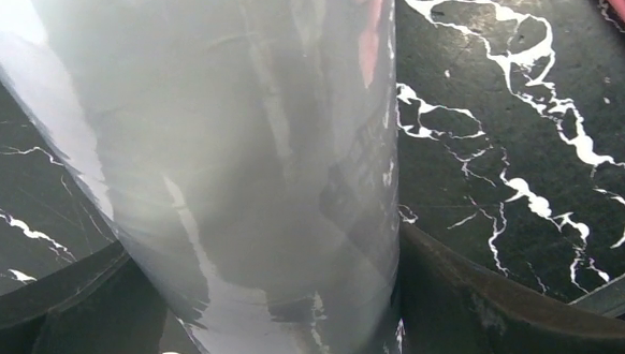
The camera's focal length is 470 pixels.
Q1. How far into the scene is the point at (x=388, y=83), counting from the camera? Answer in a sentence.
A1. Measured from the camera, the point at (x=388, y=83) is 77 mm away.

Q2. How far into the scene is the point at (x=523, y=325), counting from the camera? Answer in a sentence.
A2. Measured from the camera, the point at (x=523, y=325) is 68 mm away.

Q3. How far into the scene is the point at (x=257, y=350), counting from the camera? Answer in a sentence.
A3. Measured from the camera, the point at (x=257, y=350) is 105 mm away.

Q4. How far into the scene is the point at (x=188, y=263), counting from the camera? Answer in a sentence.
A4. Measured from the camera, the point at (x=188, y=263) is 84 mm away.

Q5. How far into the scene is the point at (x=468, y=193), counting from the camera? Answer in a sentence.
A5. Measured from the camera, the point at (x=468, y=193) is 238 mm away.

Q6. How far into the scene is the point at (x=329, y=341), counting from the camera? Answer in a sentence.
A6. Measured from the camera, the point at (x=329, y=341) is 107 mm away.

